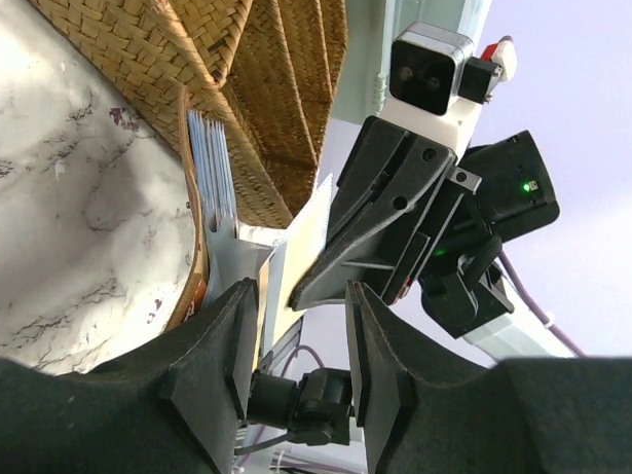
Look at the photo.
Input: From the viewpoint of this shot, is the spot at (268,16) under 54cm away?
Output: Yes
Input: Distance, the spot at (268,16) to the spot at (568,325)?
Output: That's roughly 76.2cm.
Input: Give me the depth of the spot at (153,210).
Output: Maybe 26.3cm.
Input: Which is farther out, the spot at (274,290) or the spot at (568,325)?
Output: I'd go with the spot at (568,325).
